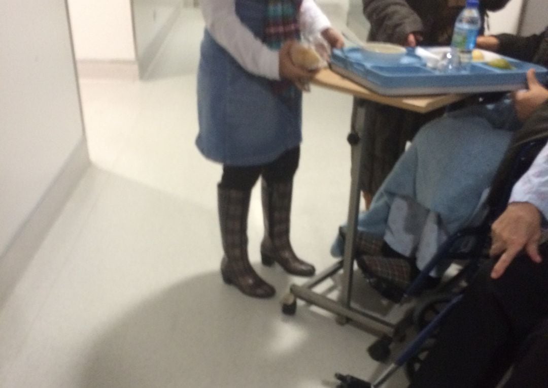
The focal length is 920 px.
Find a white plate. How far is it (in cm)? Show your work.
Pixel: (446, 50)
Endpoints: (423, 47), (500, 56)
Size in pixels = √((500 − 423)² + (56 − 47)²) = 78 px
True size ≈ 24.6 cm
Distance = focal length × true size ÷ size in pixels = 920 × 24.6 ÷ 78 = 290.2 cm
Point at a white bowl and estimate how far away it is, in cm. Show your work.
Pixel: (384, 52)
Endpoints: (362, 47), (405, 54)
Size in pixels = √((405 − 362)² + (54 − 47)²) = 44 px
True size ≈ 13.2 cm
Distance = focal length × true size ÷ size in pixels = 920 × 13.2 ÷ 44 = 276.0 cm
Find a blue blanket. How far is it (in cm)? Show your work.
Pixel: (447, 167)
Endpoints: (335, 254), (513, 111)
Size in pixels = √((513 − 335)² + (254 − 111)²) = 228 px
True size ≈ 69.4 cm
Distance = focal length × true size ÷ size in pixels = 920 × 69.4 ÷ 228 = 280.0 cm
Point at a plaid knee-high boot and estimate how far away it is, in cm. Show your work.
Pixel: (238, 245)
Endpoints: (226, 189), (249, 295)
Size in pixels = √((249 − 226)² + (295 − 189)²) = 108 px
True size ≈ 38.4 cm
Distance = focal length × true size ÷ size in pixels = 920 × 38.4 ÷ 108 = 327.1 cm
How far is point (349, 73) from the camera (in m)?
2.740
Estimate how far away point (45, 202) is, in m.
3.656
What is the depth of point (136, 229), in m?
3.709
